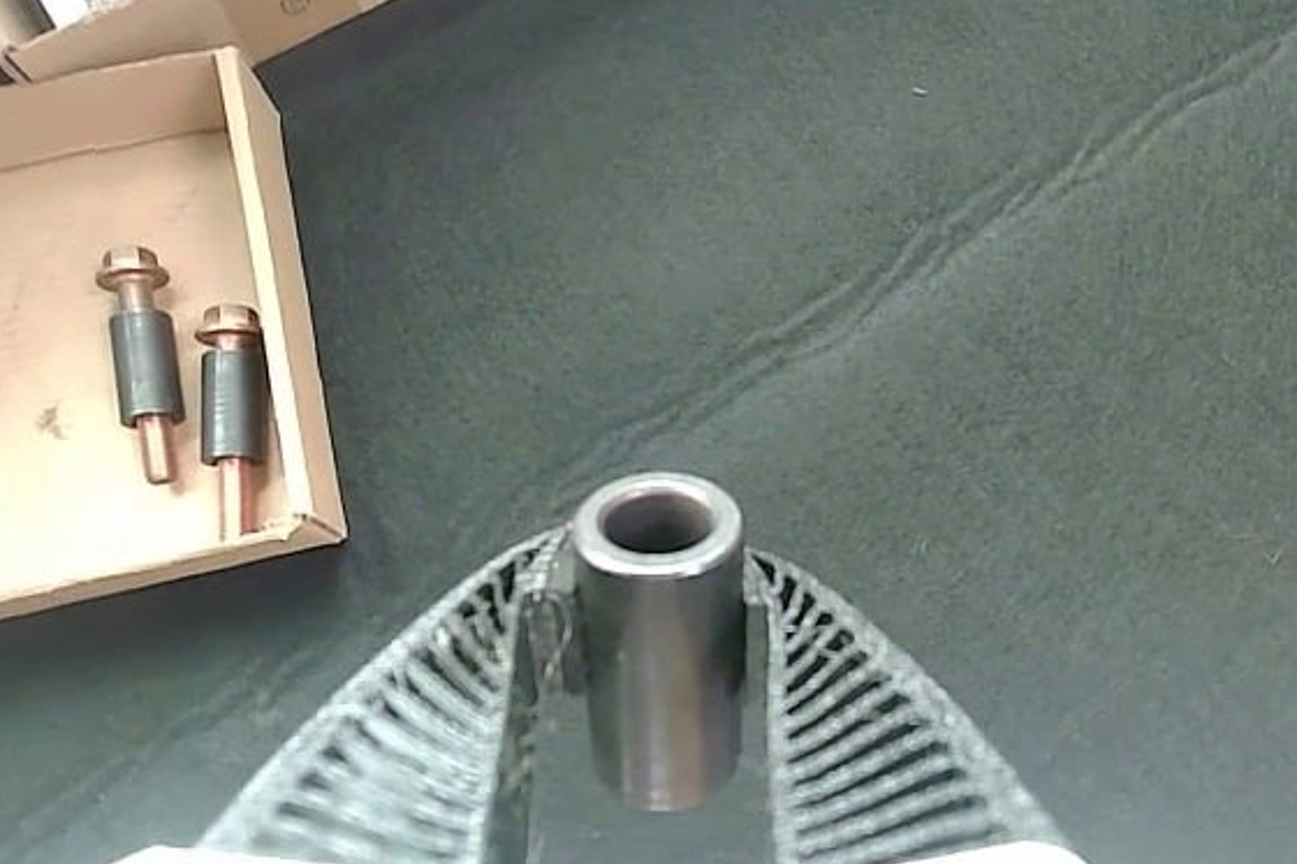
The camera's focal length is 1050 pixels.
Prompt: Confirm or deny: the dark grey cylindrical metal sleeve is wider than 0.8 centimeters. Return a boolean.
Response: true

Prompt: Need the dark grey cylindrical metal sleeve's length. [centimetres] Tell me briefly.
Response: 4.2 centimeters, roughly.

